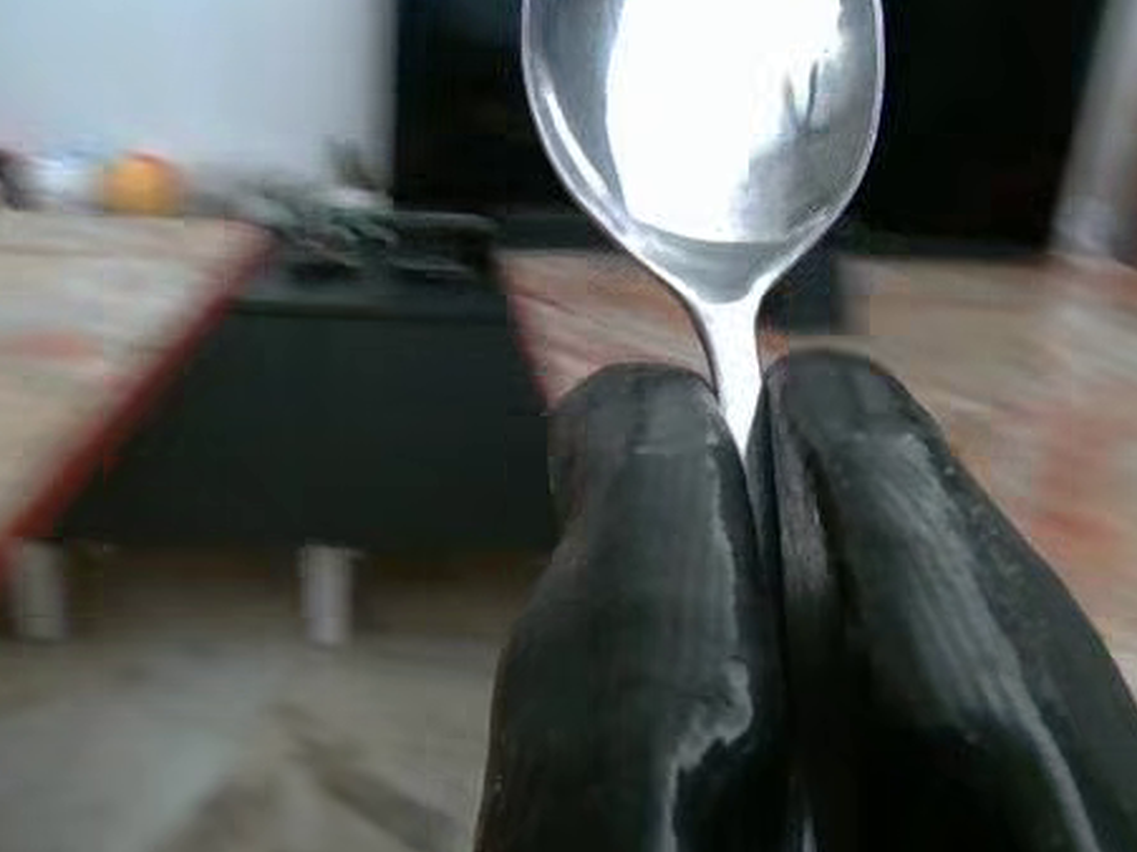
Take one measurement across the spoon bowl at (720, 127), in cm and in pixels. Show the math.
Physical size ≈ 4.0 cm
Opposite edges: (538, 127), (878, 127)
Size in the image = 878 − 538 = 340 px
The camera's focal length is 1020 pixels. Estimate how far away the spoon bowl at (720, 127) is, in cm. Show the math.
Distance = focal length × physical size ÷ size in the image = 1020 × 4.0 ÷ 340 = 12.0 cm
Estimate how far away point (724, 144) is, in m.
0.113
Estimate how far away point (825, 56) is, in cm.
11.6
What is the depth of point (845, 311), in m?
0.705
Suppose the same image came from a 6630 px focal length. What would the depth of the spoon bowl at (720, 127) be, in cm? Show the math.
Distance = focal length × physical size ÷ size in the image = 6630 × 4.0 ÷ 340 = 78.0 cm
